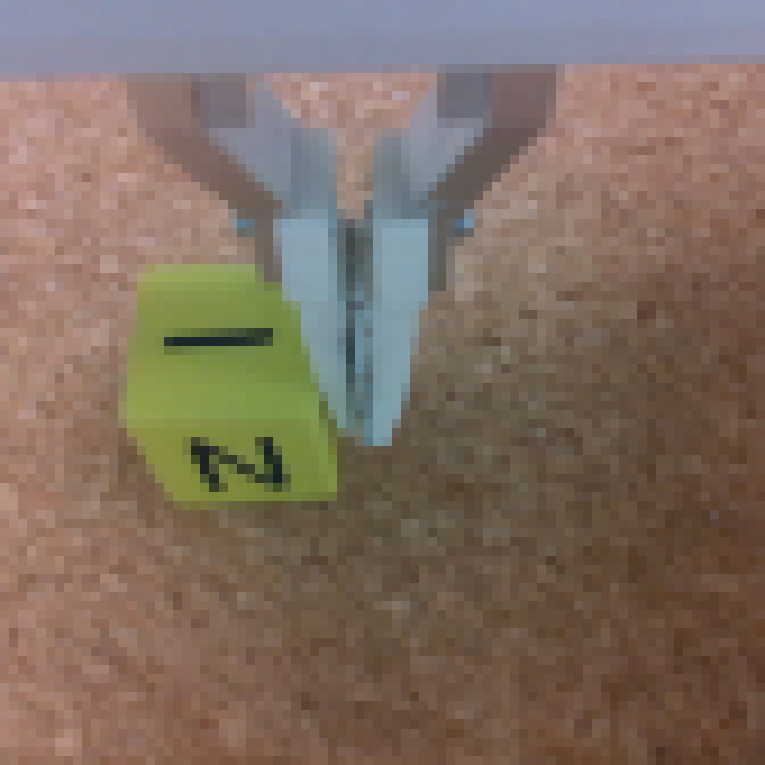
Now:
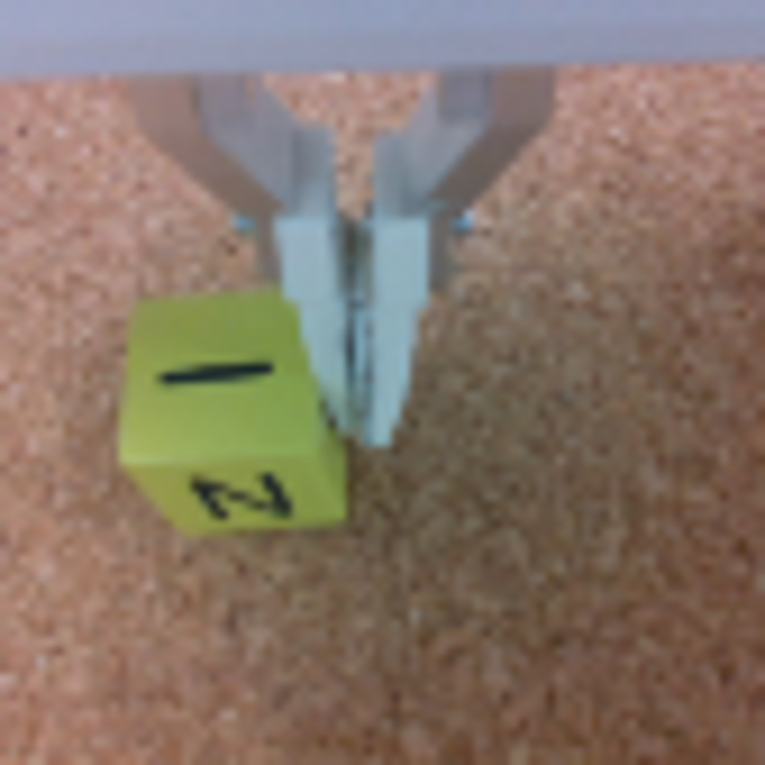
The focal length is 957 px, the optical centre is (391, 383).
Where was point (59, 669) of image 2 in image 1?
out of view
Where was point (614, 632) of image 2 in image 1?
[82, 570]
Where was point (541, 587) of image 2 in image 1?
[23, 533]
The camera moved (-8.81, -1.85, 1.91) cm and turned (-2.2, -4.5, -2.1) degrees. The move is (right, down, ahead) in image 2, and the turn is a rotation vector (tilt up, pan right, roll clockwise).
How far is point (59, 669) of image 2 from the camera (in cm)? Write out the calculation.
Match in image 1: out of view, so can't triangulate
Depth by eye ≈ 18.4 cm
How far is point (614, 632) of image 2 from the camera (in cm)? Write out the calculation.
Match in image 1: (82, 570)
Lens distortion: small
Without the rotation = (82, 570) rotated by (2.2, 4.5, 2.1) degrees = (159, 519)
Parallax in x = 159 - 614 = -455 px
Pixels from centre = 159 - 391 = -232 px
Depth = (focal length * move right - pixels from centre * move ahead) / parallax = (957 * (-8.81) - (-232) * 1.91) / (-455) = (-8431.17 - (-443.12)) / (-455) = -7988.05 / (-455) = 17.6 cm
